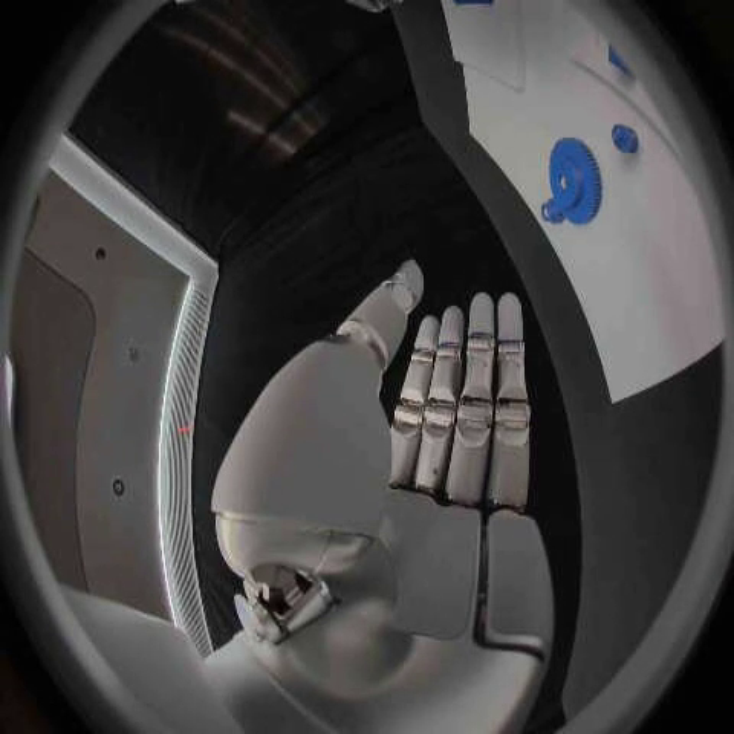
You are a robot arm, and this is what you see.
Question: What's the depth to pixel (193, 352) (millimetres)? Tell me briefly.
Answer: Along the camera's viewing axis, pixel (193, 352) is 1289 mm out.

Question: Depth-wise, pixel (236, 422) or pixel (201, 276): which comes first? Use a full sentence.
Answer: Of pixel (201, 276) and pixel (236, 422), the one nearer the lens is pixel (236, 422).

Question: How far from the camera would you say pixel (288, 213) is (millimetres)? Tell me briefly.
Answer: The camera depth at pixel (288, 213) is 1115 mm.

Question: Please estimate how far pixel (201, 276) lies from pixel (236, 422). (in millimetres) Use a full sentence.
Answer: A string stretched from pixel (201, 276) to pixel (236, 422) would measure 1092 mm.

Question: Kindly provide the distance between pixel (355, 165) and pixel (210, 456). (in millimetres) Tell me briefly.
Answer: distance from pixel (355, 165) to pixel (210, 456) is roughly 1702 mm

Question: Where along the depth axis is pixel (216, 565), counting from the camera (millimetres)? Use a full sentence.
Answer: Seen from the camera, pixel (216, 565) lies at a depth of 897 mm.

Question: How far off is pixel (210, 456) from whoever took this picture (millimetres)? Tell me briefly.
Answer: Pixel (210, 456) sits 1111 mm from the camera.

